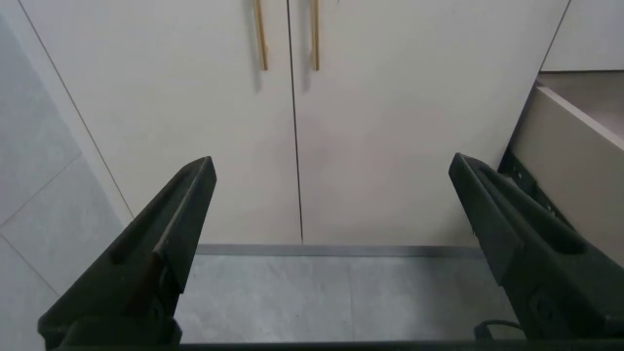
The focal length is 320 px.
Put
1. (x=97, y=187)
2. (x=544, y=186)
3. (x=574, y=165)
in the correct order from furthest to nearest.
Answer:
1. (x=97, y=187)
2. (x=544, y=186)
3. (x=574, y=165)

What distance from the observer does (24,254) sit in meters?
0.530

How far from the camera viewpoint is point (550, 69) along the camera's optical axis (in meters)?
0.502

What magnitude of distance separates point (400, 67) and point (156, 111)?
0.437 metres

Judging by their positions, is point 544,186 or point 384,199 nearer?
point 544,186

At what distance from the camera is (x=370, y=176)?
65.3cm

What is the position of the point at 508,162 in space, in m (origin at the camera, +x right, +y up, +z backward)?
(0.394, 0.036, -0.617)

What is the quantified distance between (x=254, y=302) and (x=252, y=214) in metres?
0.238

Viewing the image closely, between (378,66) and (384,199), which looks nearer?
(378,66)

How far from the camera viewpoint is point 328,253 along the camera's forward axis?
0.893 meters

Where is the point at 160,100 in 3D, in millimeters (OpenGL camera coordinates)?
(-266, 143, -564)

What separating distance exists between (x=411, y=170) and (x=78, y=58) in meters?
0.631

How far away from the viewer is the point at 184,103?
56.7 centimetres

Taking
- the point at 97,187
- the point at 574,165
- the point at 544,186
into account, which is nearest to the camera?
the point at 574,165

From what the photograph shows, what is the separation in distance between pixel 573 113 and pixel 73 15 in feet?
2.520

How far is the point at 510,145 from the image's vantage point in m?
0.611

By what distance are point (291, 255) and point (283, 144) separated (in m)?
0.405

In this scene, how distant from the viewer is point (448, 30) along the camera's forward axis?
474 millimetres

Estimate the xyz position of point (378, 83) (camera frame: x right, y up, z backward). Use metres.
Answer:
(0.117, 0.163, -0.529)

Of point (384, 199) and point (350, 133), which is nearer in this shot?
point (350, 133)

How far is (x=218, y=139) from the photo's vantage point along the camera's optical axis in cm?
61.1

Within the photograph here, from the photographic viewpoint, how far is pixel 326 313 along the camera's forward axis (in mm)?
771

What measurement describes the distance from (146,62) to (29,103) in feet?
0.700
